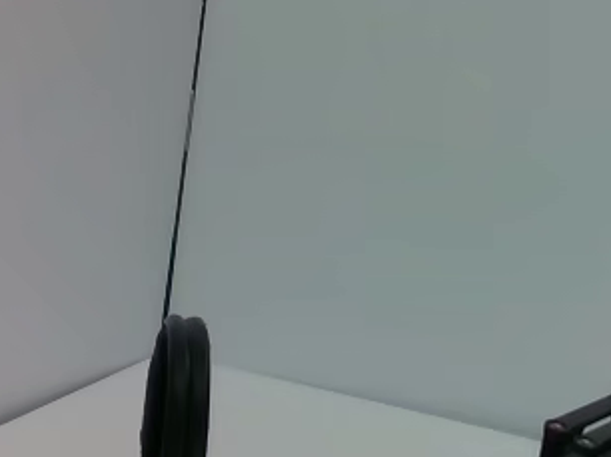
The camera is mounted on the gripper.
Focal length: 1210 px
Operator: From the camera, how far is the spot at (578, 316)? Use centimeters.
Robot: 85
Operator: Distance, the spot at (12, 240) to the spot at (510, 274)? Use centimeters.
Robot: 34
Operator: Depth reading at the spot at (40, 182)? Use centimeters.
Robot: 75
